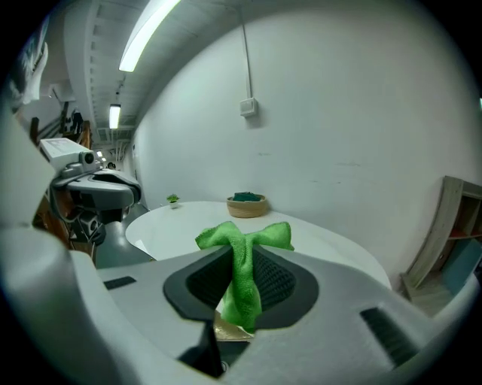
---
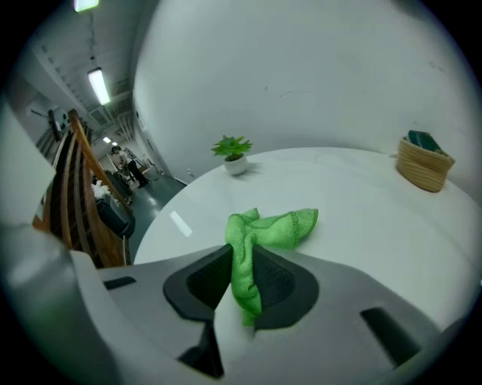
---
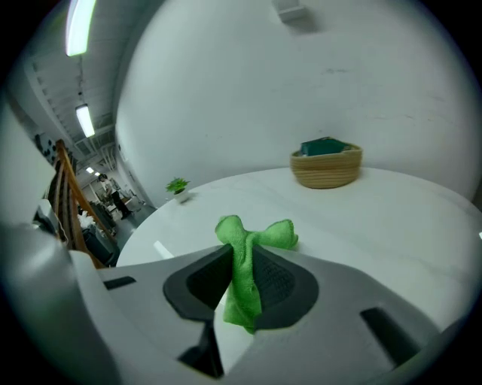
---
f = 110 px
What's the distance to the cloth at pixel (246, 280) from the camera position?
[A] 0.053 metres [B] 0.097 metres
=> B
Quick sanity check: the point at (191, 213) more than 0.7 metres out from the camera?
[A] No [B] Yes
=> A
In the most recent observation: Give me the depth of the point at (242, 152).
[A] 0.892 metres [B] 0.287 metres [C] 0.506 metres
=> C
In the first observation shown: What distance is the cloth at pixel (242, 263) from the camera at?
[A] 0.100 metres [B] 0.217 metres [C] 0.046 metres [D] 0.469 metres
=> A
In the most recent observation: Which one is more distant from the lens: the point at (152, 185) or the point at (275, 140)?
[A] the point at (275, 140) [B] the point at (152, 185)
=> B
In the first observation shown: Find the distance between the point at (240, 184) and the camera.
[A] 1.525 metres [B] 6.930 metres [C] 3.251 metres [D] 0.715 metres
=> D
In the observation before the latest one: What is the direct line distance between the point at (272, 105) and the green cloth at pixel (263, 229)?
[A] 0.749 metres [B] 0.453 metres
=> B
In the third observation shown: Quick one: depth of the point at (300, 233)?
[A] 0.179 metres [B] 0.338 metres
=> A
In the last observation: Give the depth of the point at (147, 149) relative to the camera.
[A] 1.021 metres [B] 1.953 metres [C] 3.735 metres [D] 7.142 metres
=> A
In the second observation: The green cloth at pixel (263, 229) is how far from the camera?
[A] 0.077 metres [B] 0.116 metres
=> B
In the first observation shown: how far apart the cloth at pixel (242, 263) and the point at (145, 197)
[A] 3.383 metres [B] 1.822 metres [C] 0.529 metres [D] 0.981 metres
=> A
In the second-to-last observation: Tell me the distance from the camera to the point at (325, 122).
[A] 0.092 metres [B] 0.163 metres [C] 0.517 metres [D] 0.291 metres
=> D
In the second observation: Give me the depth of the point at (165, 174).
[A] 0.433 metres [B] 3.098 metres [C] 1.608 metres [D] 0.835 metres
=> B
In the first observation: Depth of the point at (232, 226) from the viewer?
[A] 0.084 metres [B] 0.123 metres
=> B
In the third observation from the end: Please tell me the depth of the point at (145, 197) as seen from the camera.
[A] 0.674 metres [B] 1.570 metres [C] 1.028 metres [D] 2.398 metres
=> D
